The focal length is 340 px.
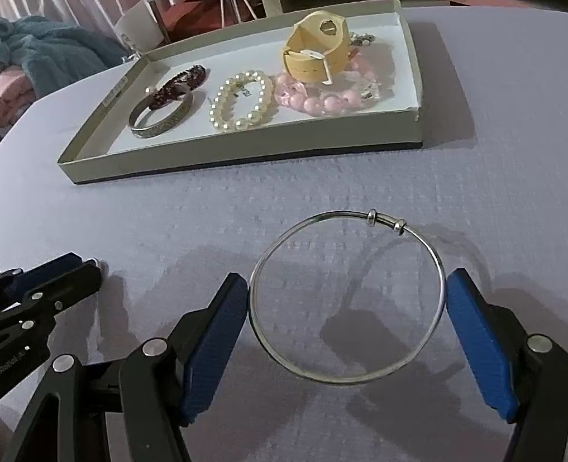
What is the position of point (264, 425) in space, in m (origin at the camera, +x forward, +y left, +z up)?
(0.125, 0.011, -0.079)

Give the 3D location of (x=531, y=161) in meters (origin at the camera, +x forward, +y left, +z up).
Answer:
(0.150, -0.134, 0.035)

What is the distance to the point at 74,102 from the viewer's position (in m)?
0.437

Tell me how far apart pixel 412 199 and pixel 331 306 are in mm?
67

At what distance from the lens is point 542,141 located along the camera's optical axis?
154 mm

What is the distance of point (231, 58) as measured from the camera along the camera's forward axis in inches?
12.75

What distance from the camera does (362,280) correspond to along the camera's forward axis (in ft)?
0.487

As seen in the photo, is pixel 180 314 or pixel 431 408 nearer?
pixel 431 408

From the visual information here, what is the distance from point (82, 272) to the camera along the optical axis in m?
0.181

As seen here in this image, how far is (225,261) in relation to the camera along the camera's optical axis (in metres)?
0.177

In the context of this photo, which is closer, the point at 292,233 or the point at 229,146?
the point at 292,233

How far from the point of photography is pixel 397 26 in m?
0.271

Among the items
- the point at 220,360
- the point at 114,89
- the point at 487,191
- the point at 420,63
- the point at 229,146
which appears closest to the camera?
the point at 220,360

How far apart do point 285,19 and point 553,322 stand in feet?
1.111

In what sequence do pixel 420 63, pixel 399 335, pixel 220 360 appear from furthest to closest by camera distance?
pixel 420 63, pixel 399 335, pixel 220 360

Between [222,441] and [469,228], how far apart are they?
0.479 ft

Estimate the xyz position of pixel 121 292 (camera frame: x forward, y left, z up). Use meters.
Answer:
(0.188, 0.098, -0.038)

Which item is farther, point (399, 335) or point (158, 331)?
point (158, 331)

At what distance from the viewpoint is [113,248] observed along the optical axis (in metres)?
0.211

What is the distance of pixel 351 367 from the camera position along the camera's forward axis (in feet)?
0.421

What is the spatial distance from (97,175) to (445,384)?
0.278 m

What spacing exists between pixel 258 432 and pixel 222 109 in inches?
8.79

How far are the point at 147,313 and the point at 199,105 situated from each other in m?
0.185
